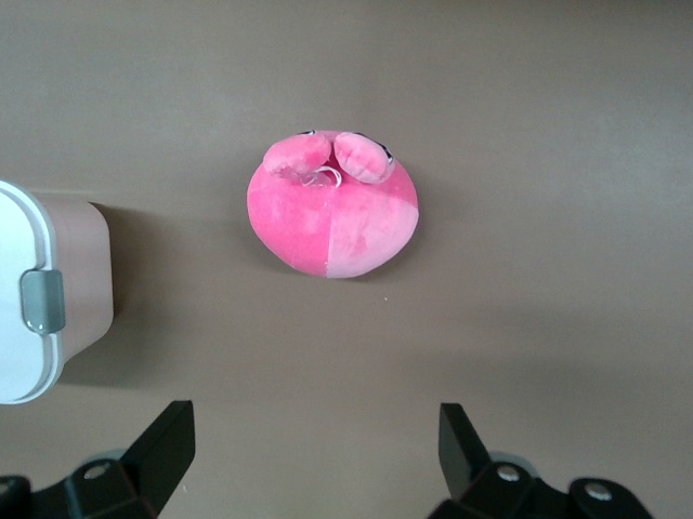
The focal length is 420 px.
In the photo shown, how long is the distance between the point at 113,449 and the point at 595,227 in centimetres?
74.0

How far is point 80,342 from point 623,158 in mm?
689

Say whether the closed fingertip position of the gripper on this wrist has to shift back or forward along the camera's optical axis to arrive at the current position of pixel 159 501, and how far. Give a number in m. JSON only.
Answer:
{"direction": "back", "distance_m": 0.043}

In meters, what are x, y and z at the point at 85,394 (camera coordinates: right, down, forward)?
(-0.386, 0.194, 0.606)

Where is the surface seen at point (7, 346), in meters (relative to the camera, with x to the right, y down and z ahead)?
(-0.359, 0.090, 0.435)

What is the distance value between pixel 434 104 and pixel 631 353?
412mm

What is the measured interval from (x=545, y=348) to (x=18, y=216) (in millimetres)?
625

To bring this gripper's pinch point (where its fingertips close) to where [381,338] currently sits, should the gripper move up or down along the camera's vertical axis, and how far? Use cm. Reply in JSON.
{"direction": "down", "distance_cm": 4.5}

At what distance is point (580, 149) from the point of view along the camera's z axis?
1.666ft

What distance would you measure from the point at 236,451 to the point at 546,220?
53.2 cm

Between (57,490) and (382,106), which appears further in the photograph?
(382,106)

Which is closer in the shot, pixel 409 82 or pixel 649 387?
pixel 409 82

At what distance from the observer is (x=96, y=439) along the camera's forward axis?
61.7cm

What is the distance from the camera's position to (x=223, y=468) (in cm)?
61.1

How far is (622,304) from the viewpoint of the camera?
0.535 m

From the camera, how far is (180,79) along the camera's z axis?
525 millimetres

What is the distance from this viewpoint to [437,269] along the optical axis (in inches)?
21.39

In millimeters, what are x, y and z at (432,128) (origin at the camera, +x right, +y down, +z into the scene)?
(103, -164, 515)

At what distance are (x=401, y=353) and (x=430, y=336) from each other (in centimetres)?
4.5

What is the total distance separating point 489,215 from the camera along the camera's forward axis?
1.732 feet

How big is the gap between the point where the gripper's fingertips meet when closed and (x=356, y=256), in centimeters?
27.4

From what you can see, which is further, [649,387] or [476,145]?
[649,387]

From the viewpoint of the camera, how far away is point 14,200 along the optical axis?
41.3 centimetres

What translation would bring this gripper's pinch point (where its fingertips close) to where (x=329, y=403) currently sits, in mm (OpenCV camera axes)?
(-16, 139, 419)

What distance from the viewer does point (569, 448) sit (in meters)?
0.571

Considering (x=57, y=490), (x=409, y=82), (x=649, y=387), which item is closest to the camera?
(x=57, y=490)

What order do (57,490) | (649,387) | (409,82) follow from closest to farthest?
1. (57,490)
2. (409,82)
3. (649,387)
